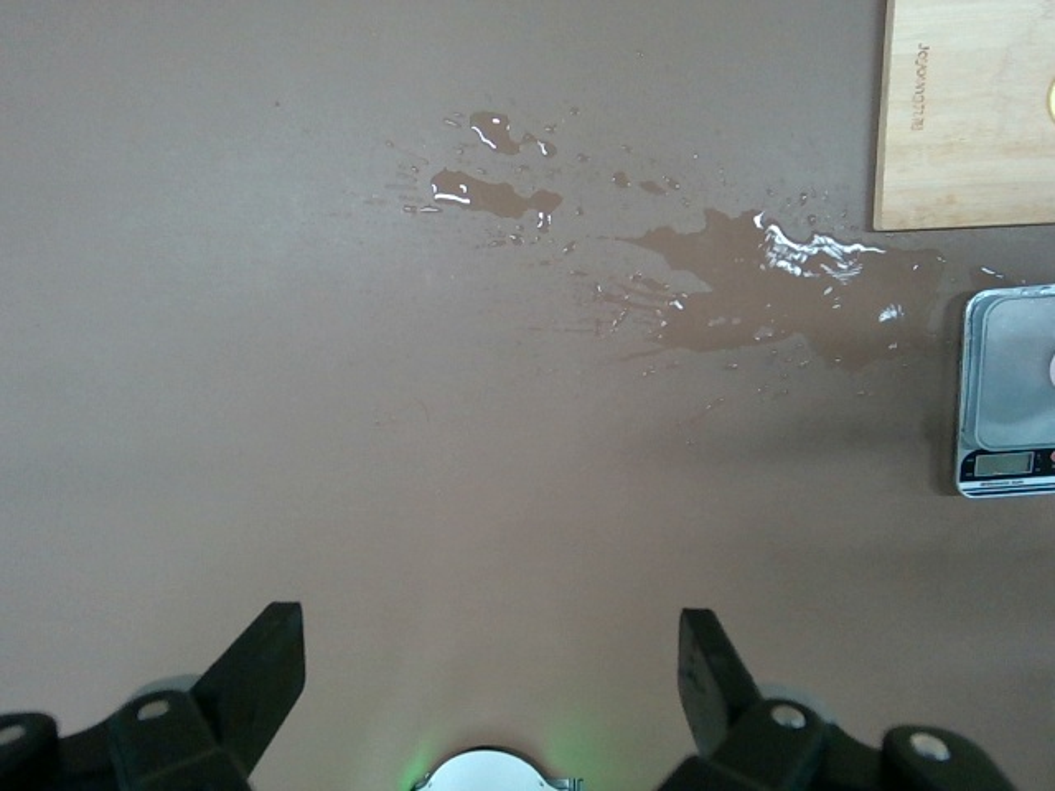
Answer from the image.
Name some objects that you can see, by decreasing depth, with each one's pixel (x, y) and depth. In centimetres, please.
silver digital scale: [1006, 416]; 59.1 cm
wooden cutting board: [966, 131]; 56.2 cm

